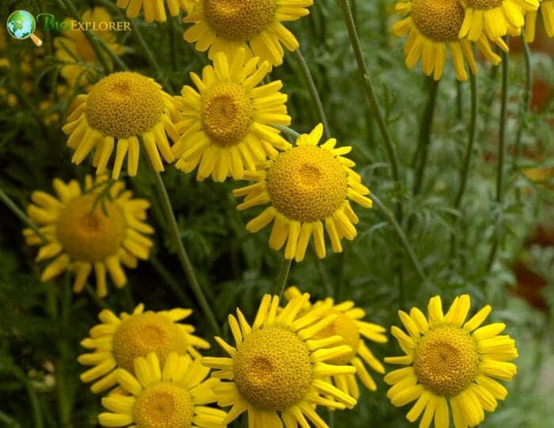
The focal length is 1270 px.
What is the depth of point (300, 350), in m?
0.293
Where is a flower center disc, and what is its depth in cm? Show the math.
Pixel: (272, 369)
Edge pixels: (269, 327), (275, 410)
Apparent span = sqrt((275 - 269)^2 + (410 - 327)^2) = 83 px
Physical span ≈ 1.9 cm
Depth = focal length * physical span / apparent span = 1270 * 1.9 / 83 = 29.1 cm
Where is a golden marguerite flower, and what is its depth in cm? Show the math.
Pixel: (279, 366)
Edge pixels: (214, 392), (347, 346)
Apparent span = sqrt((347 - 214)^2 + (392 - 346)^2) = 141 px
Physical span ≈ 3.2 cm
Depth = focal length * physical span / apparent span = 1270 * 3.2 / 141 = 28.8 cm
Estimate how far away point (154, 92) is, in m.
0.311
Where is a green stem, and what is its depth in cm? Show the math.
Pixel: (501, 154)
Edge pixels: (490, 270), (506, 54)
Apparent span = sqrt((506 - 490)^2 + (270 - 54)^2) = 217 px
Physical span ≈ 6.2 cm
Depth = focal length * physical span / apparent span = 1270 * 6.2 / 217 = 36.3 cm
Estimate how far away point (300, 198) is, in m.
0.299
